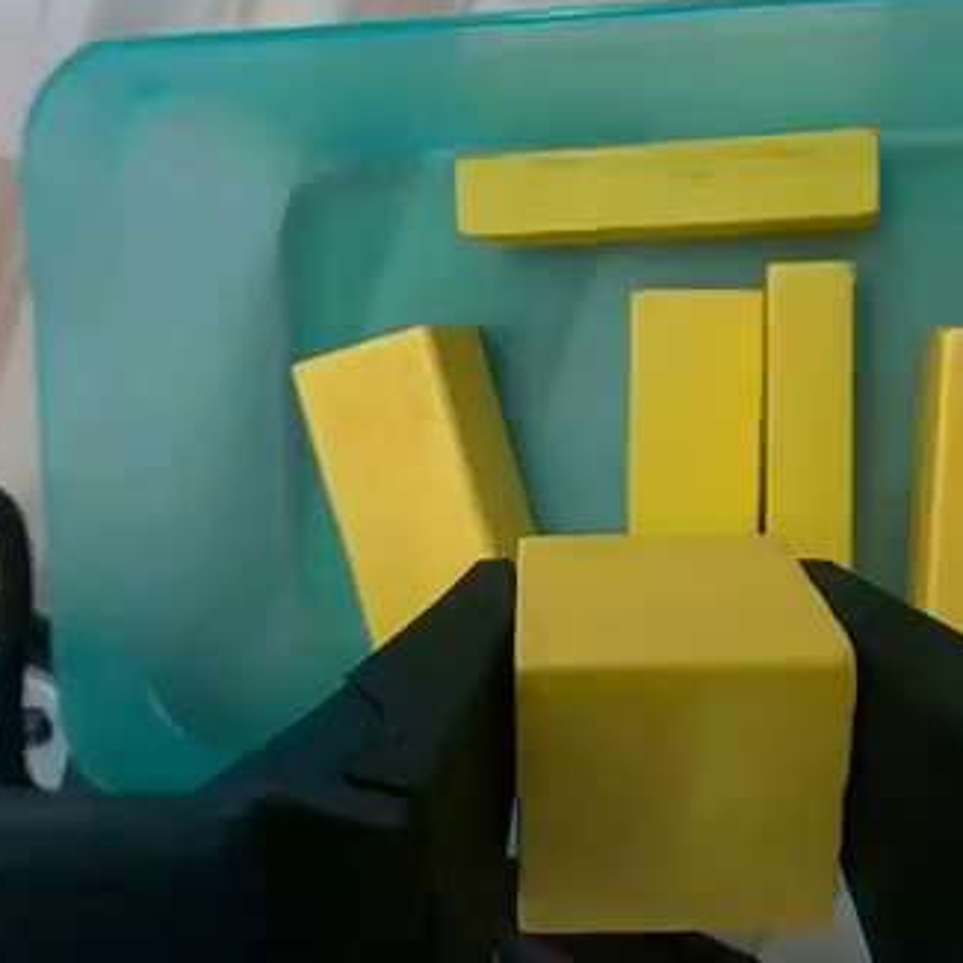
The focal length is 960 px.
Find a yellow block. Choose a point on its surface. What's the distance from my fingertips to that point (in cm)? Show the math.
Where the fingertips would meet: pixel (647, 608), depth: about 11.0 cm
Yellow block: pixel (683, 651), depth: about 8.2 cm
Forward = object depth - fingertip depth = 8.2 - 11.0 = -2.8 cm
Right of the fingertips: about 0.1 cm
Down from the fingertips: about -0.1 cm
Distance = sqrt(forward^2 + right^2 + down^2) = sqrt((-2.8)^2 + 0.1^2 + (-0.1)^2) = 2.8 cm
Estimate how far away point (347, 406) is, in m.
0.17
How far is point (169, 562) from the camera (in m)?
0.21
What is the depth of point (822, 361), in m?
0.17
